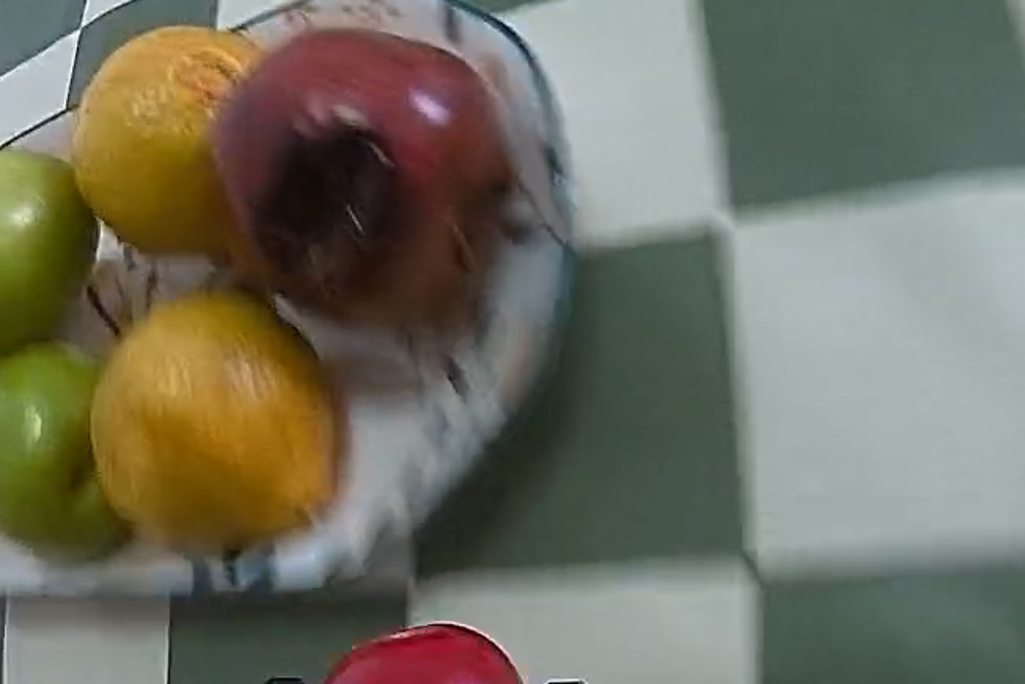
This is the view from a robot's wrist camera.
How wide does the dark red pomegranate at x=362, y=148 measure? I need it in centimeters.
6.2
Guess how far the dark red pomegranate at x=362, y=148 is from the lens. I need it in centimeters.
17.4
